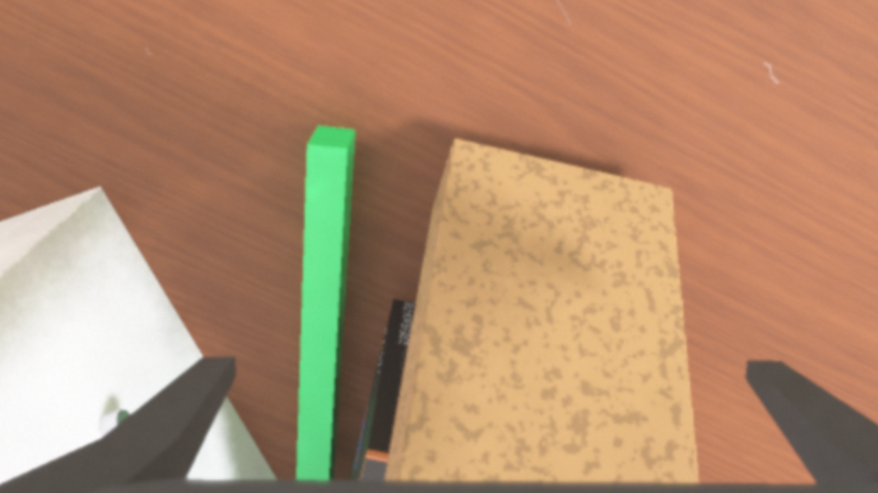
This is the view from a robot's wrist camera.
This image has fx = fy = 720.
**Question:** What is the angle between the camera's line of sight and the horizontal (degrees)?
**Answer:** 61

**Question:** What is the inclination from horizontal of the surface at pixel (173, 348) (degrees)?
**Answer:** 90

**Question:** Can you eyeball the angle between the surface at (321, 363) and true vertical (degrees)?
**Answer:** 90

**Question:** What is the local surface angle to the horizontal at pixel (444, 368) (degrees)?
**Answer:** 63

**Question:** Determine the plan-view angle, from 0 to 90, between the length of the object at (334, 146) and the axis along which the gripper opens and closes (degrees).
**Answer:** 84

